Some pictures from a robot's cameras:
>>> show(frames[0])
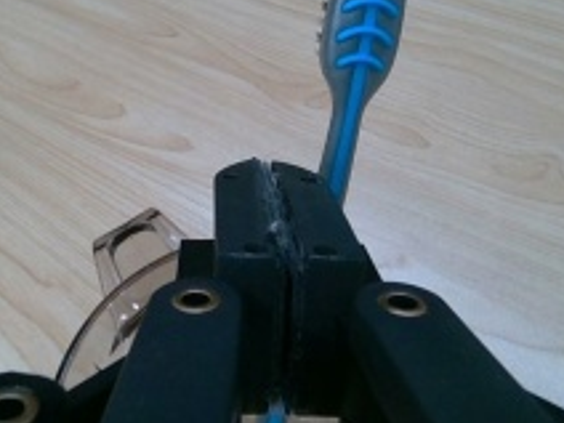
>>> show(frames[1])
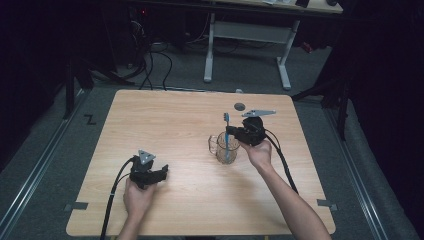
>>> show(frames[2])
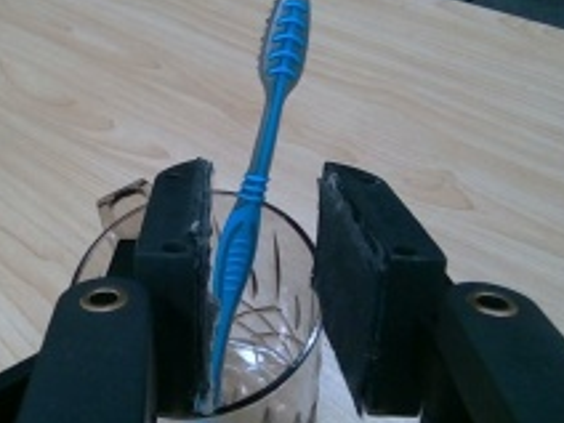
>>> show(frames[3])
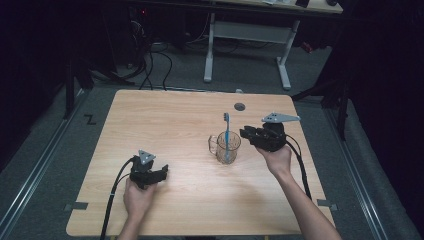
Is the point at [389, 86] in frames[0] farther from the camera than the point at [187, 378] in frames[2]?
yep

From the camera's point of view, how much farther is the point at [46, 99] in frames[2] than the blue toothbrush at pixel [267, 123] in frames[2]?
220 millimetres

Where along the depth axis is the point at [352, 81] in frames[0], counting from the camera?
95 millimetres

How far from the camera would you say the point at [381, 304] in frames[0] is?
76 millimetres

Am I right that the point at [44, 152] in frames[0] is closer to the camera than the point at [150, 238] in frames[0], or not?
nope

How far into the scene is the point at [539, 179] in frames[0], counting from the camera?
253 millimetres

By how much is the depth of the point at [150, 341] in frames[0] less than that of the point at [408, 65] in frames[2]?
327 millimetres

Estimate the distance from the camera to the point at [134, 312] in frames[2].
68 millimetres

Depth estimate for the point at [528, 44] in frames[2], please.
400 millimetres

